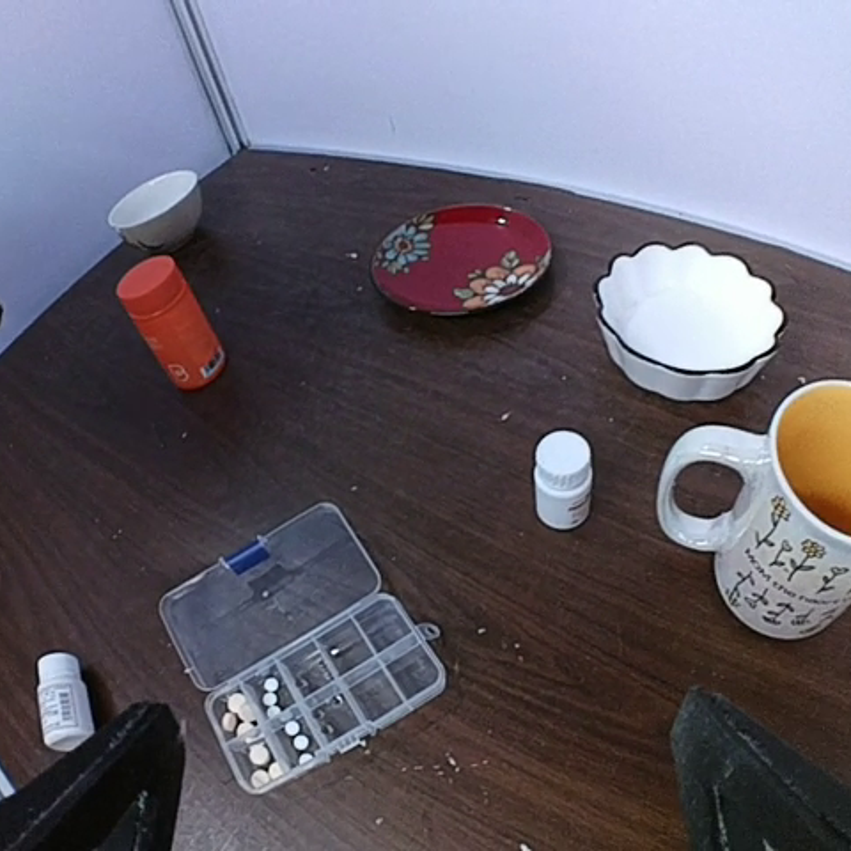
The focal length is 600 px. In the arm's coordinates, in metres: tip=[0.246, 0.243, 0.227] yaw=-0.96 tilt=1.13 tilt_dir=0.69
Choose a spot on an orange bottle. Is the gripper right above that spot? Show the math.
Orange bottle: at (155, 293)
Where the gripper would land: (506, 809)
Error right in the image: about -0.218 m
Error up in the image: about 0.323 m
Image right, in the arm's axes = (cos(yaw), sin(yaw)) = (cos(-0.96), sin(-0.96)) = (0.574, -0.819)
Image up, in the arm's axes = (-sin(yaw), cos(yaw)) = (0.819, 0.574)
Move = error right * image right + error up * image up = -0.218 * (0.574, -0.819) + 0.323 * (0.819, 0.574) = (0.139, 0.364) m
Goal = tip + move = (0.246, 0.243) + (0.139, 0.364) = (0.385, 0.607) m
Distance to move = sqrt(0.139^2 + 0.364^2) = 0.390 m
Lined up (within 0.02 m)? 0.390 >= 0.02, so no
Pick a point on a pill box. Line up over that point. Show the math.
Pill box: at (293, 610)
Where the gripper would land: (506, 809)
Error right in the image: about -0.115 m
Error up in the image: about 0.116 m
Image right, in the arm's axes = (cos(yaw), sin(yaw)) = (cos(-0.96), sin(-0.96)) = (0.574, -0.819)
Image up, in the arm's axes = (-sin(yaw), cos(yaw)) = (0.819, 0.574)
Move = error right * image right + error up * image up = -0.115 * (0.574, -0.819) + 0.116 * (0.819, 0.574) = (0.029, 0.161) m
Goal = tip + move = (0.246, 0.243) + (0.029, 0.161) = (0.275, 0.404) m
Distance to move = sqrt(0.029^2 + 0.161^2) = 0.164 m
Lined up already (within 0.02 m)? 0.164 >= 0.02, so no
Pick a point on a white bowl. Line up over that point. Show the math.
White bowl: at (690, 323)
Where the gripper would land: (506, 809)
Error right in the image: about 0.170 m
Error up in the image: about 0.306 m
Image right, in the arm's axes = (cos(yaw), sin(yaw)) = (cos(-0.96), sin(-0.96)) = (0.574, -0.819)
Image up, in the arm's axes = (-sin(yaw), cos(yaw)) = (0.819, 0.574)
Move = error right * image right + error up * image up = 0.170 * (0.574, -0.819) + 0.306 * (0.819, 0.574) = (0.348, 0.036) m
Goal = tip + move = (0.246, 0.243) + (0.348, 0.036) = (0.594, 0.279) m
Distance to move = sqrt(0.348^2 + 0.036^2) = 0.350 m
Lined up already (within 0.02 m)? 0.350 >= 0.02, so no
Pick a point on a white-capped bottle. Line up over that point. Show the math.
White-capped bottle: at (561, 474)
Where the gripper would land: (506, 809)
Error right in the image: about 0.044 m
Error up in the image: about 0.159 m
Image right, in the arm's axes = (cos(yaw), sin(yaw)) = (cos(-0.96), sin(-0.96)) = (0.574, -0.819)
Image up, in the arm's axes = (-sin(yaw), cos(yaw)) = (0.819, 0.574)
Move = error right * image right + error up * image up = 0.044 * (0.574, -0.819) + 0.159 * (0.819, 0.574) = (0.155, 0.055) m
Goal = tip + move = (0.246, 0.243) + (0.155, 0.055) = (0.401, 0.298) m
Distance to move = sqrt(0.155^2 + 0.055^2) = 0.164 m
Lined up already (within 0.02 m)? 0.164 >= 0.02, so no
